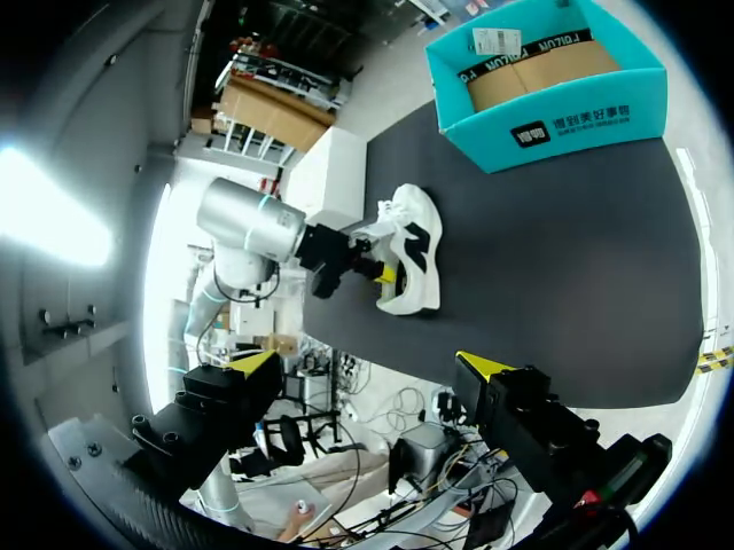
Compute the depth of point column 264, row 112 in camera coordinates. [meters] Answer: 2.77 meters, roughly.
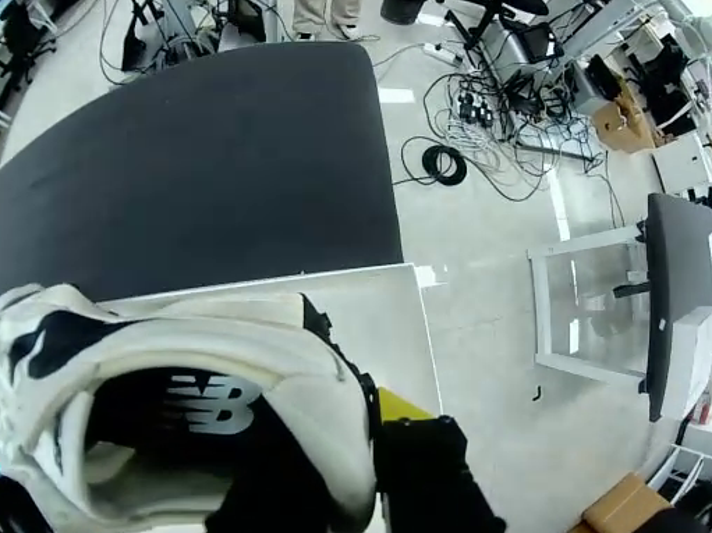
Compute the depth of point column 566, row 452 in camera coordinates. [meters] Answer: 1.20 meters, roughly.
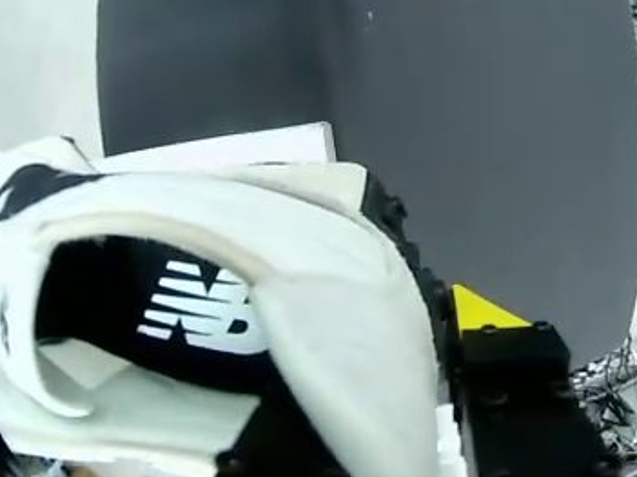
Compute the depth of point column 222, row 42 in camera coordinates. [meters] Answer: 0.38 meters, roughly.
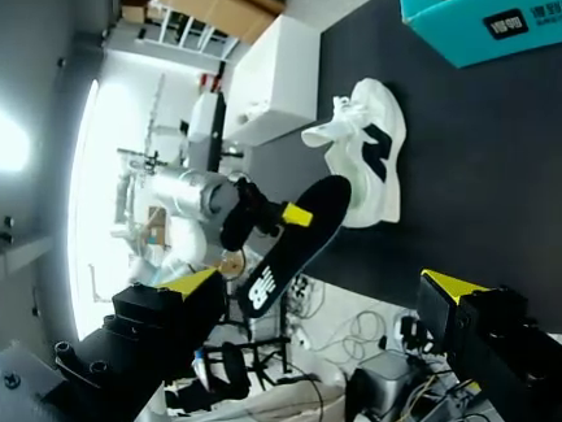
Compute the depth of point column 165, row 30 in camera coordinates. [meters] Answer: 3.97 meters, roughly.
